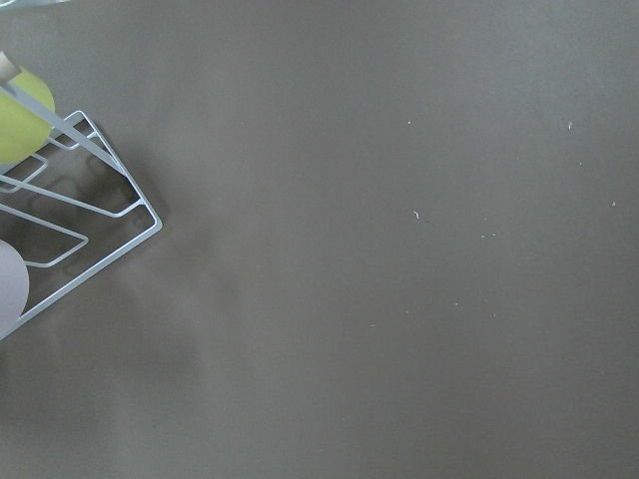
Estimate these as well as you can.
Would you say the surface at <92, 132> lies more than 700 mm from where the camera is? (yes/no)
no
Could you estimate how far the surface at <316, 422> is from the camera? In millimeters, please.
384 mm
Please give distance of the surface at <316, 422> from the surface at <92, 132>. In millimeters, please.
326 mm
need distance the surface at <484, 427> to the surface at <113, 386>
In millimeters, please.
311 mm
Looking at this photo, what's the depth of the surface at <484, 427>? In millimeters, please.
383 mm
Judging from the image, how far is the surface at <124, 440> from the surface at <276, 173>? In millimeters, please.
260 mm
